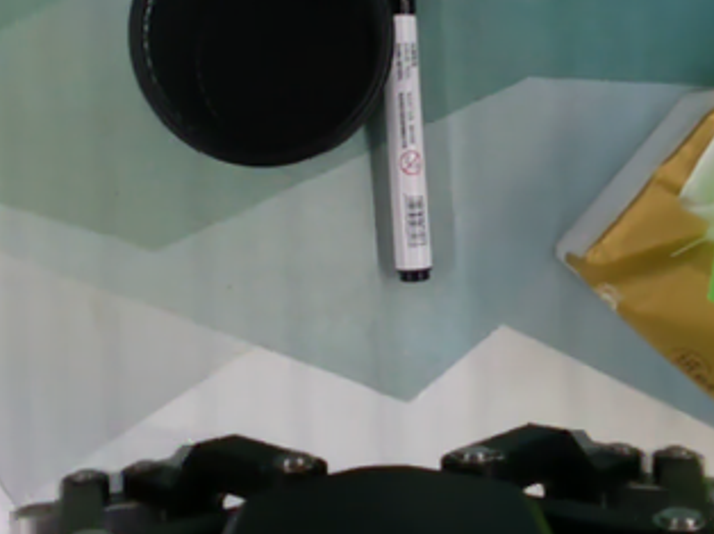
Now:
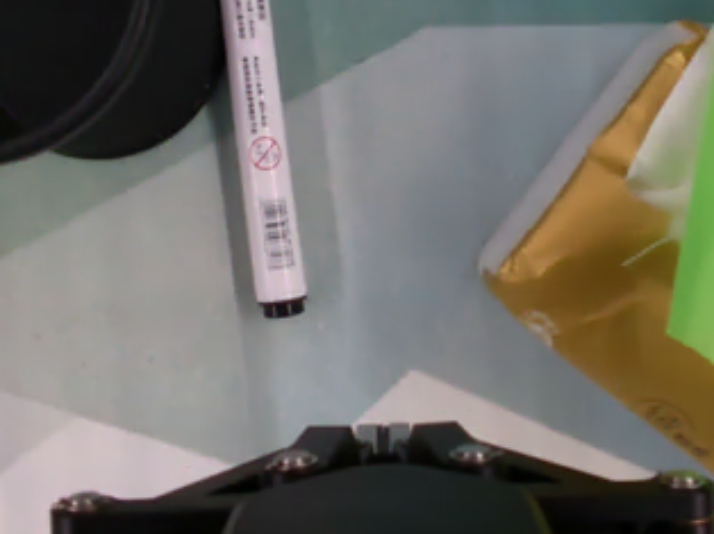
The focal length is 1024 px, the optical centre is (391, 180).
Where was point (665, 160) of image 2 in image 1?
[705, 185]
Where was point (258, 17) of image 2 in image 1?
[411, 64]
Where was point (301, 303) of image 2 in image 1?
[428, 272]
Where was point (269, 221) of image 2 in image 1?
[410, 212]
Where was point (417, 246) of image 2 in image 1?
[512, 236]
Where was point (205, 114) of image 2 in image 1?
[363, 131]
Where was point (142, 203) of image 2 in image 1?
[312, 193]
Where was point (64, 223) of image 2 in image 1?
[254, 205]
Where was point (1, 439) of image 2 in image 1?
[197, 361]
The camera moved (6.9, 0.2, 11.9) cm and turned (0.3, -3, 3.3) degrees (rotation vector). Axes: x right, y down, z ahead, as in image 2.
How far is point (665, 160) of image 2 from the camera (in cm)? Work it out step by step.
In image 1: (705, 185)
Lens distortion: small
Corrected for the turn = (705, 185) rotated by (-0.3, 3, -3.3) degrees = (765, 171)
Parallax in x = 765 - 665 = 100 px
Pixels from centre = 765 - 391 = 374 px
Depth = (focal length * move right - pixels from centre * move ahead) / parallax = (1024 * 6.9 - 374 * 11.9) / 100 = (7065.6 - 4450.6) / 100 = 2615 / 100 = 26.1 cm
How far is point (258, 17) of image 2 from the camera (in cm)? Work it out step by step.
In image 1: (411, 64)
Lens distortion: small
Corrected for the turn = (411, 64) rotated by (-0.3, 3, -3.3) degrees = (458, 67)
Parallax in x = 458 - 258 = 200 px
Pixels from centre = 458 - 391 = 67 px
Depth = (focal length * move right - pixels from centre * move ahead) / parallax = (1024 * 6.9 - 67 * 11.9) / 200 = (7065.6 - 797.3) / 200 = 6268.3 / 200 = 31.3 cm
